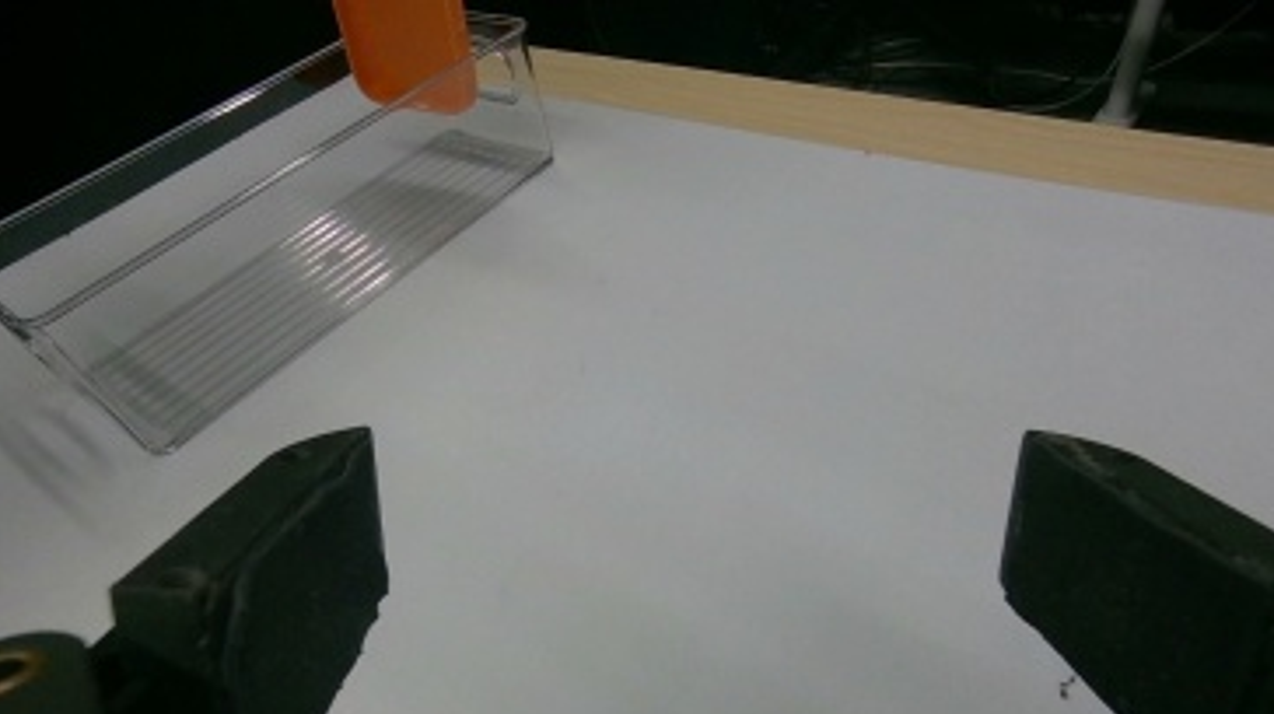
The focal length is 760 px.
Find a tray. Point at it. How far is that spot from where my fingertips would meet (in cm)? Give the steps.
Where the fingertips would meet: at (685, 462), depth ≈ 11.2 cm
Tray: at (176, 306), depth ≈ 38.2 cm
Ahead = object depth - fingertip depth = 38.2 - 11.2 = 27.0 cm
Right of the fingertips ≈ -23.5 cm
Down from the fingertips ≈ -6.3 cm
Total distance = sqrt(ahead^2 + right^2 + down^2) = sqrt(27.0^2 + (-23.5)^2 + (-6.3)^2) = 36.3 cm
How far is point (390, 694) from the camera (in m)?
0.22
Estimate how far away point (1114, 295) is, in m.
0.28
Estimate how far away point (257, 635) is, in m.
0.06
